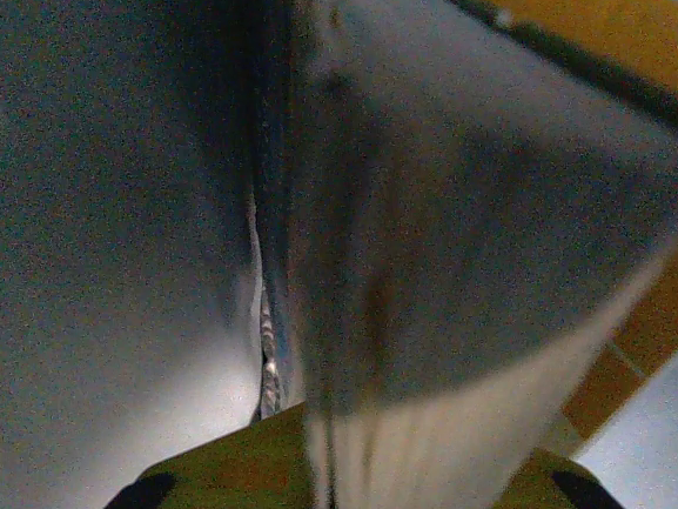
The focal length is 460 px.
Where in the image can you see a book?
(448, 240)

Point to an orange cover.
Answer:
[670,285]

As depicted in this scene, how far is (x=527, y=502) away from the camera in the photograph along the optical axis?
5.7 centimetres

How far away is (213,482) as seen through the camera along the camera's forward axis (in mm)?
63

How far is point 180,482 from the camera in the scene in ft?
0.204

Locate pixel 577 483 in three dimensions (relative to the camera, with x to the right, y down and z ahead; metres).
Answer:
(0.031, 0.030, 0.059)

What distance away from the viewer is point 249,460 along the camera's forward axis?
7.1cm

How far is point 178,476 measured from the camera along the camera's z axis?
2.50 inches

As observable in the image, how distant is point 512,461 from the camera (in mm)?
66

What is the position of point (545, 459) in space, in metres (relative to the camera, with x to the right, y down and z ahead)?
(0.030, 0.030, 0.065)

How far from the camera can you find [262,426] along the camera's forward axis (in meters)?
0.079

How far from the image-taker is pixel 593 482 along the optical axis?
5.9cm
